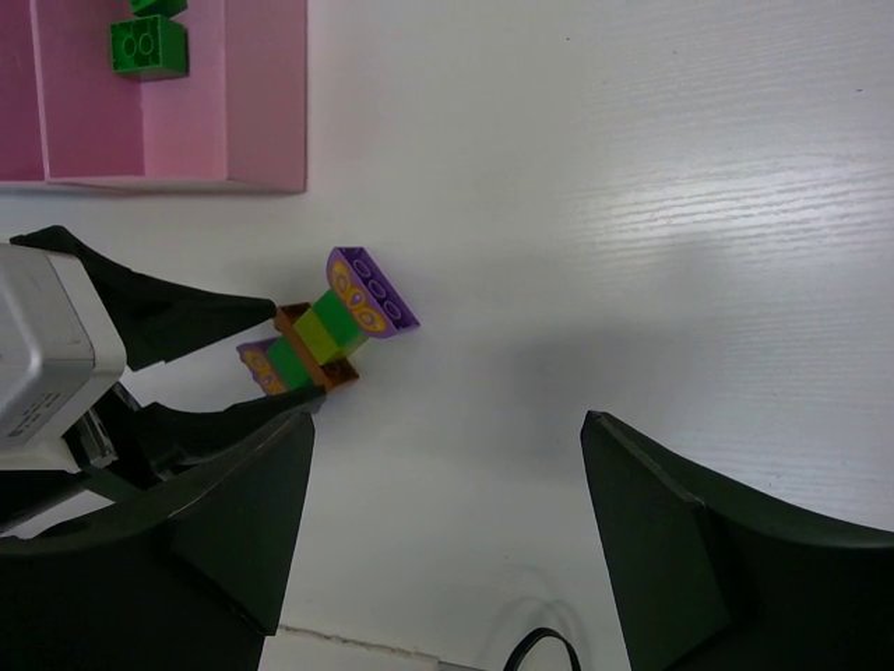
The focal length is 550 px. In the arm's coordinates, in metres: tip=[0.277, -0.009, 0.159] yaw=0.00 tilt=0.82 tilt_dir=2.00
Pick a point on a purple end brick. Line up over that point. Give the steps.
Purple end brick: at (377, 306)
Going straight down, the gripper lands at: (573, 344)
Gap right in the picture ~ -0.106 m
Gap up in the picture ~ 0.021 m
Picture right, in the arm's axes = (cos(yaw), sin(yaw)) = (cos(0.00), sin(0.00)) = (1.000, 0.000)
Picture up, in the arm's axes = (-sin(yaw), cos(yaw)) = (0.000, 1.000)
Move = gap right * picture right + gap up * picture up = -0.106 * (1.000, 0.000) + 0.021 * (0.000, 1.000) = (-0.106, 0.021) m
Target = tip + move = (0.277, -0.009) + (-0.106, 0.021) = (0.171, 0.012) m
Length of the move = sqrt((-0.106)**2 + 0.021**2) = 0.108 m
Lined up before moving (within 0.02 m)? 0.108 >= 0.02, so no
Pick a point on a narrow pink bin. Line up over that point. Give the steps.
Narrow pink bin: at (225, 126)
Going straight down, the gripper lands at: (573, 344)
Gap right in the picture ~ -0.170 m
Gap up in the picture ~ 0.117 m
Picture right, in the arm's axes = (cos(yaw), sin(yaw)) = (cos(0.00), sin(0.00)) = (1.000, 0.000)
Picture up, in the arm's axes = (-sin(yaw), cos(yaw)) = (0.000, 1.000)
Move = gap right * picture right + gap up * picture up = -0.170 * (1.000, 0.000) + 0.117 * (0.000, 1.000) = (-0.170, 0.117) m
Target = tip + move = (0.277, -0.009) + (-0.170, 0.117) = (0.107, 0.108) m
Length of the move = sqrt((-0.170)**2 + 0.117**2) = 0.206 m
Lined up before moving (within 0.02 m)? 0.206 >= 0.02, so no
